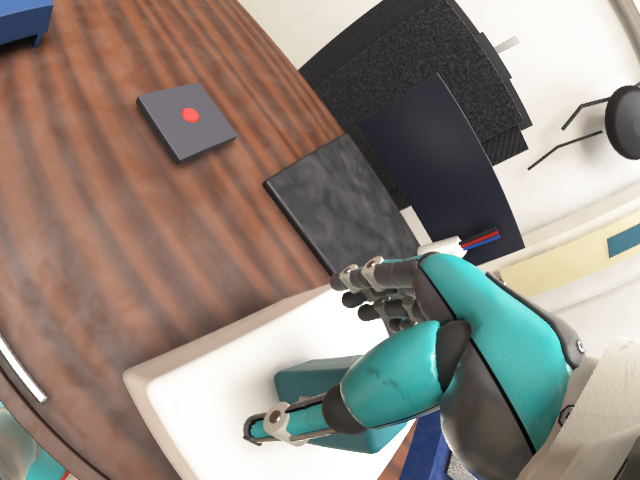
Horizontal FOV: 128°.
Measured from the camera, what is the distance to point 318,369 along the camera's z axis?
0.144m

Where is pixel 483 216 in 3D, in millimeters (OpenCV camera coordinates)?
(384, -55, 596)

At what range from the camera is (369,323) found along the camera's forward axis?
0.256 m

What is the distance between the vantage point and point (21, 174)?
16.5cm

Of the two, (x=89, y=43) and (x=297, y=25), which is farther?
(x=297, y=25)

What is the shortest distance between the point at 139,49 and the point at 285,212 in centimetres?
35.3

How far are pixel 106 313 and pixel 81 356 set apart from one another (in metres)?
0.048

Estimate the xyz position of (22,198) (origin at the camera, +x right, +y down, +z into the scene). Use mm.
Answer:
(-281, -39, 163)

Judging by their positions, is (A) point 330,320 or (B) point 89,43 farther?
(B) point 89,43

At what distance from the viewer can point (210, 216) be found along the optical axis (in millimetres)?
325

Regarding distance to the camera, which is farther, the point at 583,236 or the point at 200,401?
the point at 583,236

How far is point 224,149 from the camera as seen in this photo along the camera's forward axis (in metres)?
0.376

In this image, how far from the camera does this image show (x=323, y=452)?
0.544 feet

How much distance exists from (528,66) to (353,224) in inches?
51.82

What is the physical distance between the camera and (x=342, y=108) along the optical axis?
0.853 metres

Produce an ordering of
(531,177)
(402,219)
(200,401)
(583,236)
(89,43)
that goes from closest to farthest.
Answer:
(200,401) → (89,43) → (402,219) → (583,236) → (531,177)

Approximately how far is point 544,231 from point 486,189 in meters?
1.062

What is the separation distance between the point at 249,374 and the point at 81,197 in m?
0.238

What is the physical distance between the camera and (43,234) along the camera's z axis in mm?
175

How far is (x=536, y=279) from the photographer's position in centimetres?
123.5

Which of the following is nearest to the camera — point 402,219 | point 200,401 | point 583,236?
point 200,401

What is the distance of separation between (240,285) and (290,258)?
9.4 cm

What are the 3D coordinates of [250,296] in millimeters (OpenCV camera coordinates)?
(-82, 67, 327)
